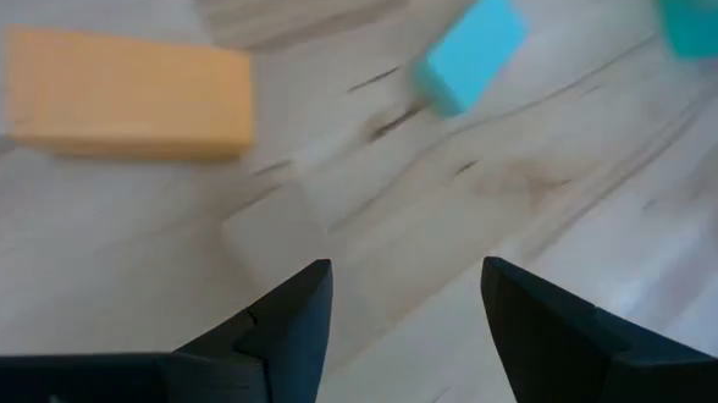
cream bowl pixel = not in this picture
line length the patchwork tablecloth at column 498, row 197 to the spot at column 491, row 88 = no patchwork tablecloth visible
